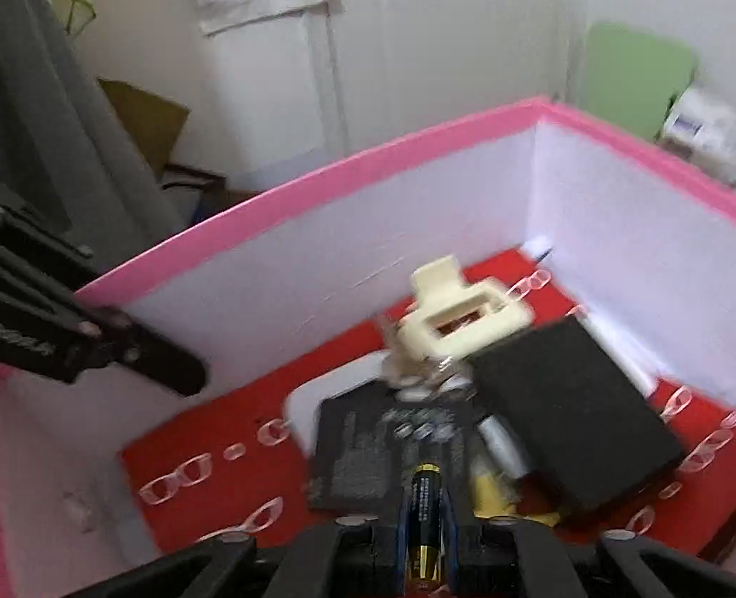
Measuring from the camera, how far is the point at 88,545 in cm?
16.4

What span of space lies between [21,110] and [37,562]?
1.945ft

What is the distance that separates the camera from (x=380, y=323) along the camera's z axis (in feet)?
0.869

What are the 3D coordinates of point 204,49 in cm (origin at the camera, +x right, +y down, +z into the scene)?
(-34.9, -53.2, 100.5)

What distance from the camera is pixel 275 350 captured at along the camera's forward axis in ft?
0.822

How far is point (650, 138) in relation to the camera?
1.297 meters

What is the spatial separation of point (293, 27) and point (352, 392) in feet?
3.545

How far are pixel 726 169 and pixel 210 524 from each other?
4.038 feet

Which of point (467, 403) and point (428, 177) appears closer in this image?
point (467, 403)

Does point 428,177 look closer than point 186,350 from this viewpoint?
No

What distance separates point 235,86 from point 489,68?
705 millimetres

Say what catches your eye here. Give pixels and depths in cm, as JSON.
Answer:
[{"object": "small battery", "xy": [425, 514], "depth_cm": 11.1}]

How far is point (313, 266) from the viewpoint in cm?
24.0

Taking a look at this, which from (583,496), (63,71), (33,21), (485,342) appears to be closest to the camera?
(583,496)

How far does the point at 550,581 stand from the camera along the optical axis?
66 mm

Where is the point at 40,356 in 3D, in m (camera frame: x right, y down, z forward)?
(-0.104, 0.014, 0.145)

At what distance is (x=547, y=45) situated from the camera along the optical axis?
1426 mm

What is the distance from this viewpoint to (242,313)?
9.13 inches
